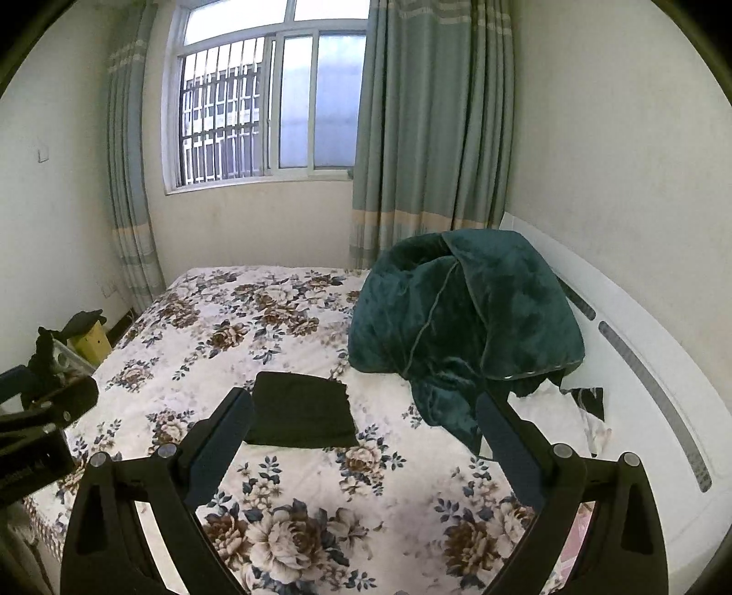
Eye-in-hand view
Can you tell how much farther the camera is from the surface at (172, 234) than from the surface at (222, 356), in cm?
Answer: 60 centimetres
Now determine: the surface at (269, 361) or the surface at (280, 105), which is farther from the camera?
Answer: the surface at (280, 105)
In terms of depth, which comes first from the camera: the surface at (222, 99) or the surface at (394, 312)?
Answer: the surface at (394, 312)
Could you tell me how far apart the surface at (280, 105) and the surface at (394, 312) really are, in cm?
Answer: 156 centimetres
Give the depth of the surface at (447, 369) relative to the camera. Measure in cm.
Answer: 95 centimetres
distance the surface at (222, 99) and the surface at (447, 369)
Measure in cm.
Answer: 216 centimetres
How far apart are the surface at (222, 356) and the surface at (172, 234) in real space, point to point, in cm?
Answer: 125 centimetres
